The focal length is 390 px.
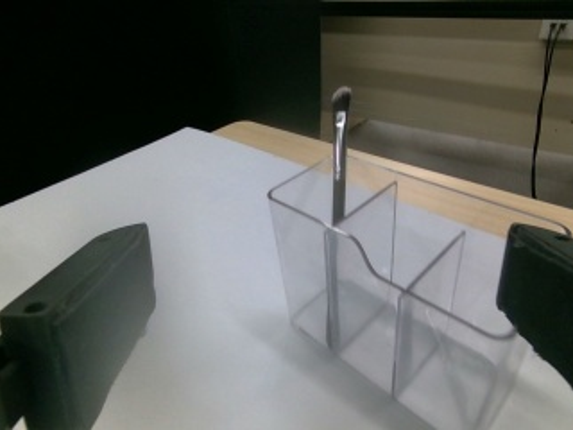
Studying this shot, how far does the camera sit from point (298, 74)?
120.5cm

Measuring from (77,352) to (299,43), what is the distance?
122.8 cm

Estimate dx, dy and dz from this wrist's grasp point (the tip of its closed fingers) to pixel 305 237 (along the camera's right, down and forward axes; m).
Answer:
(-0.001, 0.005, 0.085)

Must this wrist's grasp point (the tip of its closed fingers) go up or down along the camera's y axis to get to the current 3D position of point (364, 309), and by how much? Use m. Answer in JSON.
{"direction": "down", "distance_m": 0.039}

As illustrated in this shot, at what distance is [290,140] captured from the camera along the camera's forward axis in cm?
55.7

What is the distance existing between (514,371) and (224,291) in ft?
0.629

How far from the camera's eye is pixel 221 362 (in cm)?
24.3

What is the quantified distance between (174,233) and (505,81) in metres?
1.239

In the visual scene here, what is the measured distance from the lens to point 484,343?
14.2 centimetres

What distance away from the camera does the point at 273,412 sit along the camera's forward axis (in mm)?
212

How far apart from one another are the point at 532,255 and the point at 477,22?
136.0 cm

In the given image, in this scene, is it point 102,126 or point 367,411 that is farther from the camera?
point 102,126

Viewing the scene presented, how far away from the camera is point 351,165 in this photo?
23.0 cm

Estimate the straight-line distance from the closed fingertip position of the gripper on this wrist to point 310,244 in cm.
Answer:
8.5

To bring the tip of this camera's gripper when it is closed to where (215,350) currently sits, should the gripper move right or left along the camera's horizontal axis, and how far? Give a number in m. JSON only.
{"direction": "left", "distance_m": 0.056}

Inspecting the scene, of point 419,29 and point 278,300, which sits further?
point 419,29

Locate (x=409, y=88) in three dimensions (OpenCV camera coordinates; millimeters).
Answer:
(454, -468, 1429)

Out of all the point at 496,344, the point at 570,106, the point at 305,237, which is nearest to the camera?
the point at 496,344

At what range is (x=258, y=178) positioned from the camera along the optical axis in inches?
17.02

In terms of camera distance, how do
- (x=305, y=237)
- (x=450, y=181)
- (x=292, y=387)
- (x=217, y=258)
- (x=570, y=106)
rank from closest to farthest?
(x=305, y=237), (x=292, y=387), (x=217, y=258), (x=450, y=181), (x=570, y=106)

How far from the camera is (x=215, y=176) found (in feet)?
1.467

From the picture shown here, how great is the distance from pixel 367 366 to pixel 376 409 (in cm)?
2.2

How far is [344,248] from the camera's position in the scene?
176mm

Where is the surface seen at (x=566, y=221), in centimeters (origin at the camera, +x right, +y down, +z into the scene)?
(25.1, 0.6, 34.3)

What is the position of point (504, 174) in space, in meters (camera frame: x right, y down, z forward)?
(0.891, -0.165, 1.574)

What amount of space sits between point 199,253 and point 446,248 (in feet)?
0.698

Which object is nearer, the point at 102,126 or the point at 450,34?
the point at 102,126
